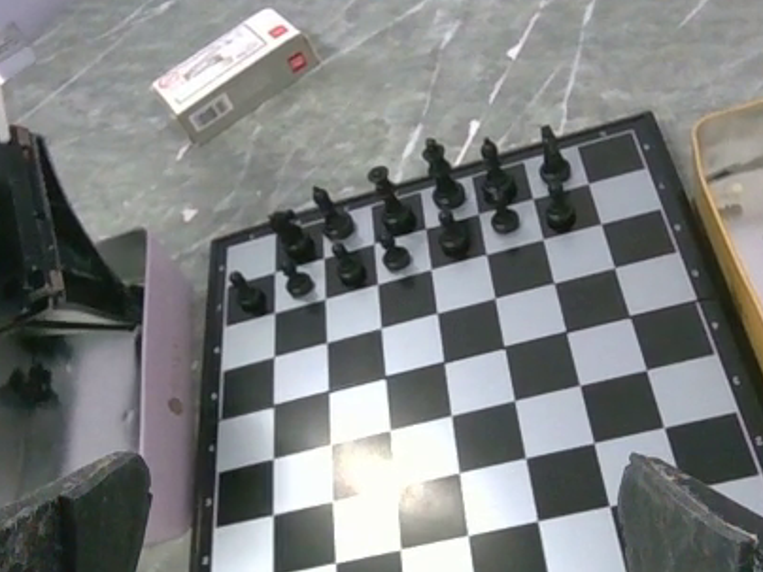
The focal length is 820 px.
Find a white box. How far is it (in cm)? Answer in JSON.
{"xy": [255, 59], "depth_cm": 59.6}
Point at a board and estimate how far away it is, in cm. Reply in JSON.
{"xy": [440, 399], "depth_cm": 40.9}
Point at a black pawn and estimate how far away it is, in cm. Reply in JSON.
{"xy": [350, 270], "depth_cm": 46.7}
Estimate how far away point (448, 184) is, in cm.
47.5
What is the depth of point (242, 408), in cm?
44.4
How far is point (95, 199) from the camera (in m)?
0.62
